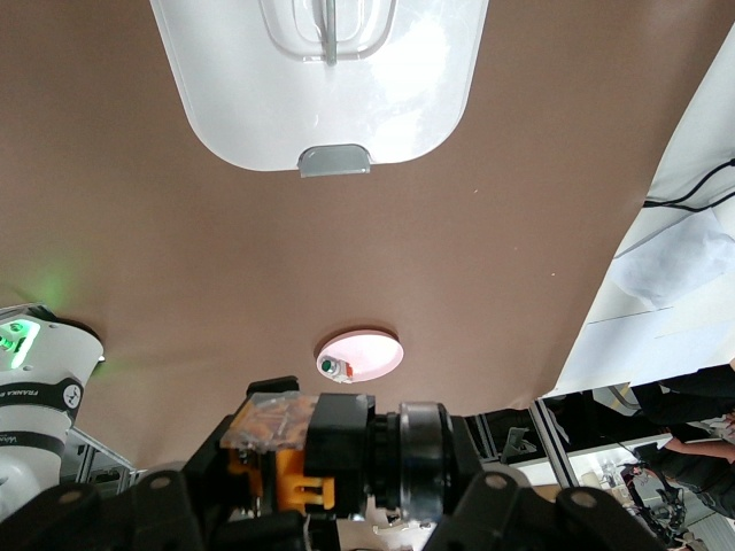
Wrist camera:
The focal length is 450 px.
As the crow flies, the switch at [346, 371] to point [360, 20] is 73 cm.
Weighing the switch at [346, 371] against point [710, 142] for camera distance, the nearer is point [710, 142].
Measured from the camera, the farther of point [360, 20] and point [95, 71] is point [95, 71].
